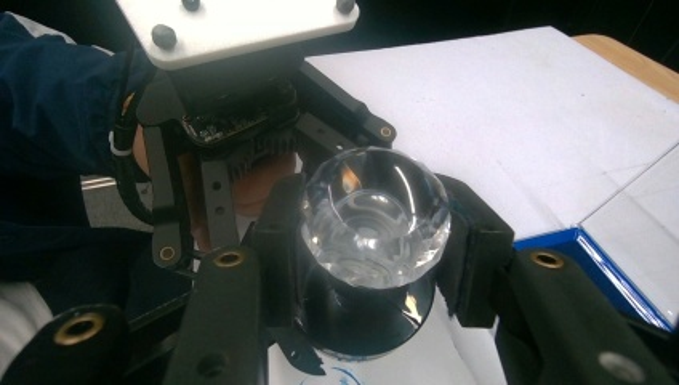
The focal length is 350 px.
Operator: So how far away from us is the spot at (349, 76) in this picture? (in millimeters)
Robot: about 415mm
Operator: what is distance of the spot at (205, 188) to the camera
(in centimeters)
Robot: about 13.3cm
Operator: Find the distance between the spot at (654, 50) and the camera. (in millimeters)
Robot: about 1139mm
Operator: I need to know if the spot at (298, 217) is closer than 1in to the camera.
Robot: nope
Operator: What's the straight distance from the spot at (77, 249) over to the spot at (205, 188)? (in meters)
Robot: about 0.215m
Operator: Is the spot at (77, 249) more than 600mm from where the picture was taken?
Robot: nope
